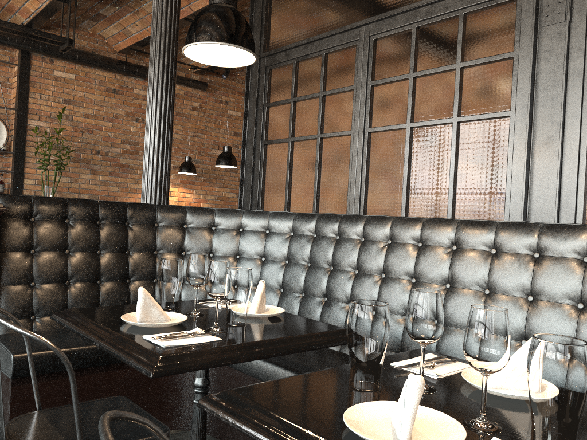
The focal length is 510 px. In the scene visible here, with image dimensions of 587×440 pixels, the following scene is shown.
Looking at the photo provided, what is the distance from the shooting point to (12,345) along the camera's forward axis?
7.58 feet

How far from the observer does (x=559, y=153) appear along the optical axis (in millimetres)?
2365

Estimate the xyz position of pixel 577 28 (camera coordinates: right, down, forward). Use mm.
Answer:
(1312, -883, 2349)

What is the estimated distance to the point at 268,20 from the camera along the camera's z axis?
4.13 m

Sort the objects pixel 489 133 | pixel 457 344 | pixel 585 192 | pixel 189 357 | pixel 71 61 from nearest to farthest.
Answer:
pixel 189 357, pixel 457 344, pixel 585 192, pixel 489 133, pixel 71 61

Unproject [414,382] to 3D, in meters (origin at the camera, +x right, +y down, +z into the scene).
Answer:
(0.22, 0.29, 0.91)

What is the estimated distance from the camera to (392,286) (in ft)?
8.09

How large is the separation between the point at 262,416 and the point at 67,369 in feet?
2.09

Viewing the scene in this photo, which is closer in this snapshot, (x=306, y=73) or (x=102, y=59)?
(x=306, y=73)

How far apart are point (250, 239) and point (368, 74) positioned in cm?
131

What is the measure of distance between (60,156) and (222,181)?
107 inches

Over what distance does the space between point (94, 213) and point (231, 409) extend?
7.13 ft

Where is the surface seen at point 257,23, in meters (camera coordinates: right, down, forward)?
(-0.30, -1.64, 4.24)

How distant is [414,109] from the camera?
3037 millimetres

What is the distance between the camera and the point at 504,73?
8.63 feet

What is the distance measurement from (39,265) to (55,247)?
0.42ft

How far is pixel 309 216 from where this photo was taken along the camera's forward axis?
3023 millimetres

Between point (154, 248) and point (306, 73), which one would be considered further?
point (306, 73)

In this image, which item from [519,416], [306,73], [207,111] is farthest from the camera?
[207,111]

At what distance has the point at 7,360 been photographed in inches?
88.3

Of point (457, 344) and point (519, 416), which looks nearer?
point (519, 416)

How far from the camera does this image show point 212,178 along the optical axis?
8713 millimetres

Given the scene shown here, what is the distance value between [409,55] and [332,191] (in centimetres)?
101
